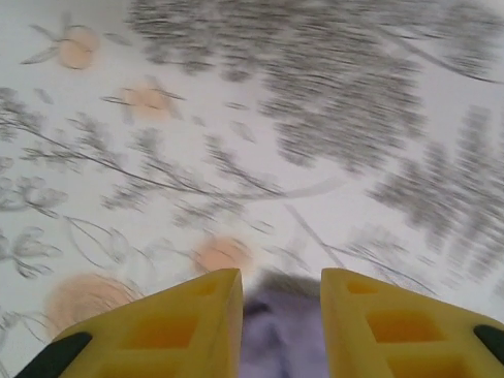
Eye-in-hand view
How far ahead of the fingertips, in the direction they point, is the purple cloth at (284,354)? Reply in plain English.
Along where the gripper points, the separation between its tips and the purple cloth at (284,354) is 0.039 m.
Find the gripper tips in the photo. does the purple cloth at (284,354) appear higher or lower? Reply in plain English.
In the photo, the purple cloth at (284,354) appears lower than the gripper tips.
